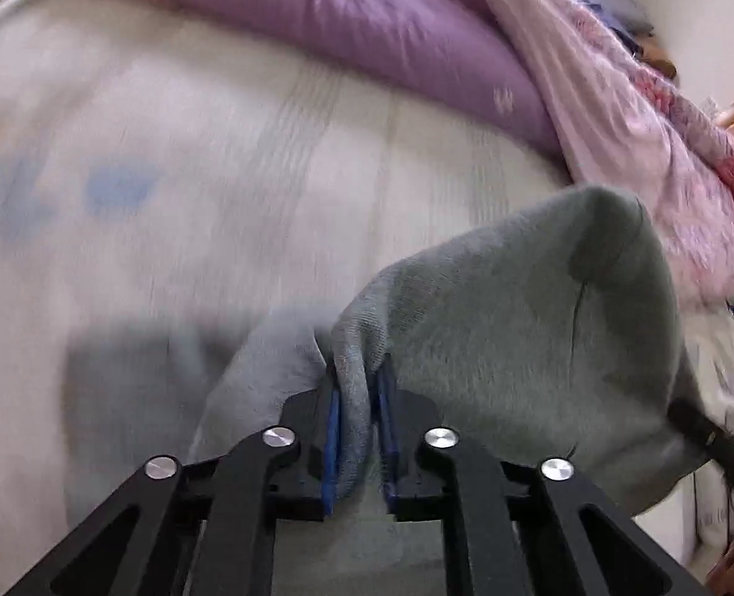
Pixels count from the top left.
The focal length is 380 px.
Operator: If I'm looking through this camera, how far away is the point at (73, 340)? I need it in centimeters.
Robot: 16.0 cm
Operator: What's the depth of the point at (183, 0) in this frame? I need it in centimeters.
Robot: 31.3 cm
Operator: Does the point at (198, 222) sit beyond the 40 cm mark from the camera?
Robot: No
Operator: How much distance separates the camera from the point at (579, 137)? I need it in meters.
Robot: 0.434 m
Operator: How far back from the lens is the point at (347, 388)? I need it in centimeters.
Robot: 10.0 cm
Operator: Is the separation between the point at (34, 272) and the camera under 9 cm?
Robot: No
